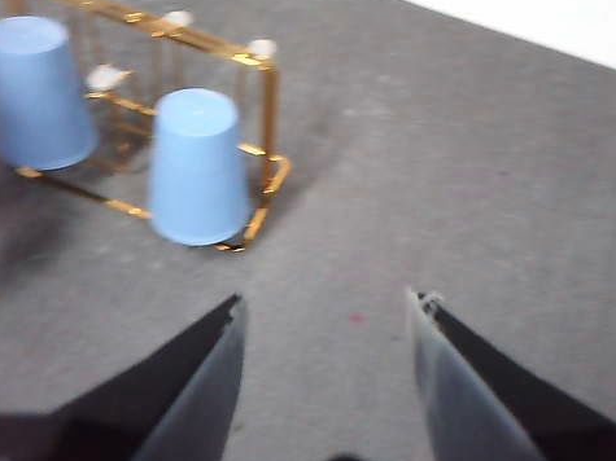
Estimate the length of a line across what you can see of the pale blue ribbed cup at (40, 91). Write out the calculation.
Physical size ≈ 12.2 cm
Edges: (33, 15), (49, 169)
Size in pixels = √((49 - 33)² + (169 - 15)²) = 155 px
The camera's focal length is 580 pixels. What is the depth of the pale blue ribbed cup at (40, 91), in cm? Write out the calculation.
Depth = focal length · physical size / size in pixels = 580 · 12.2 / 155 = 45.7 cm
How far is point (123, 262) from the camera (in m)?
0.50
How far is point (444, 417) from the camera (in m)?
0.11
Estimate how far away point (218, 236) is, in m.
0.48
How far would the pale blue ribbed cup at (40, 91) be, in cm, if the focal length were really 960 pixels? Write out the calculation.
Depth = focal length · physical size / size in pixels = 960 · 12.2 / 155 = 75.6 cm
